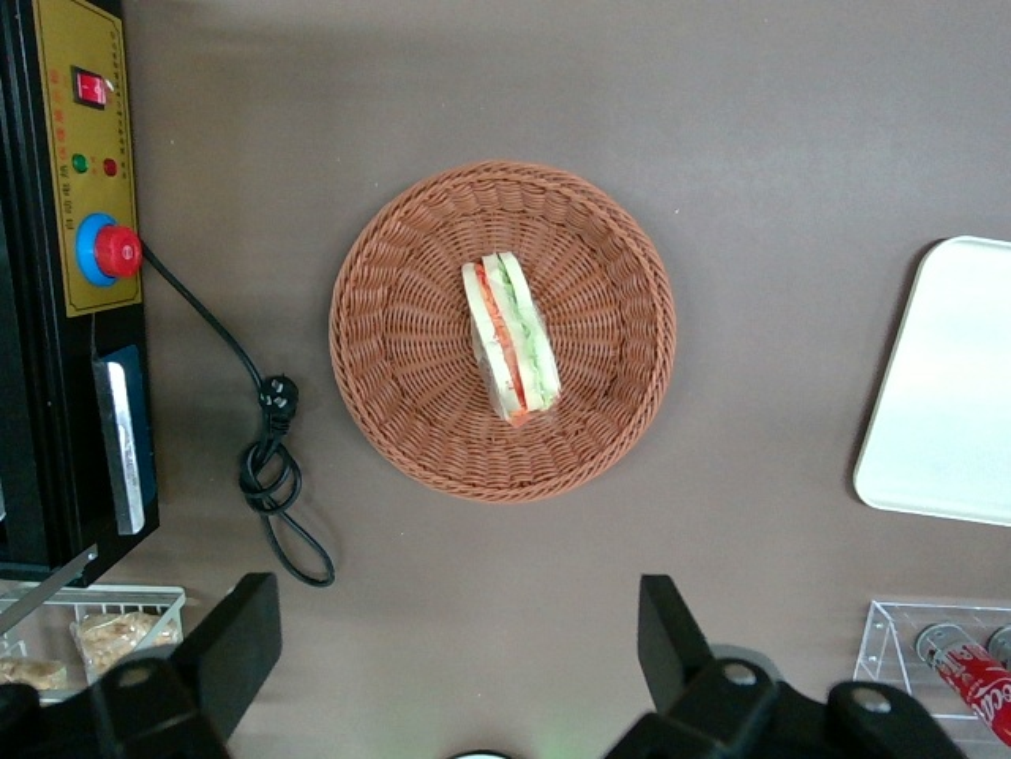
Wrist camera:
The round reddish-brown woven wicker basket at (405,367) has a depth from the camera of 56.8 cm.
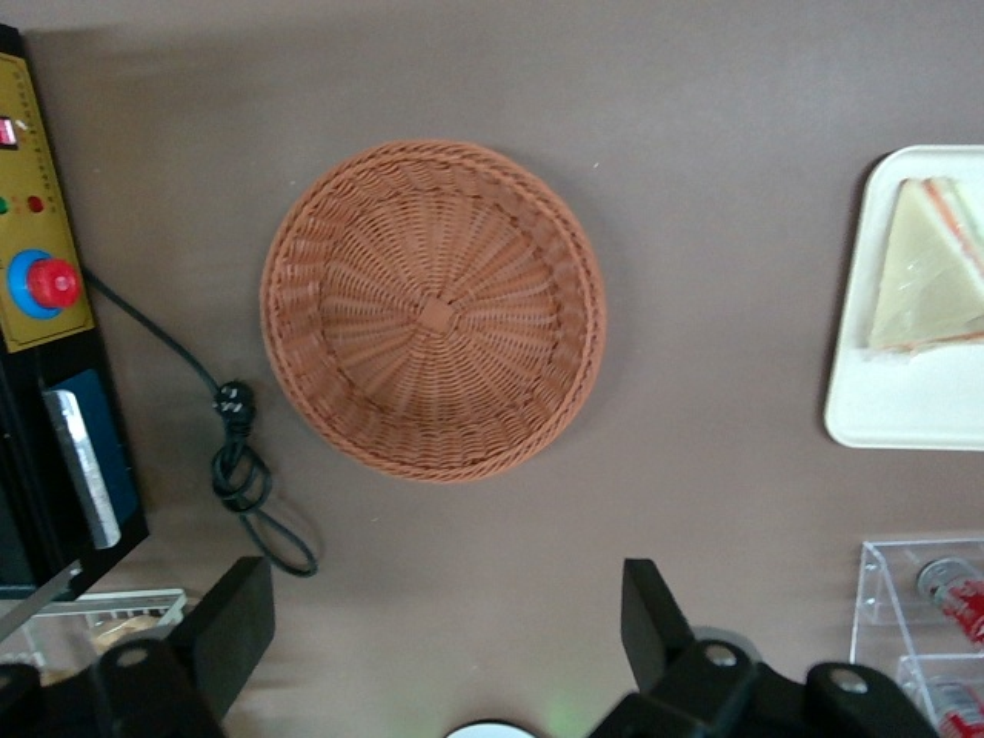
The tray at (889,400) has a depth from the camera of 54.7 cm.
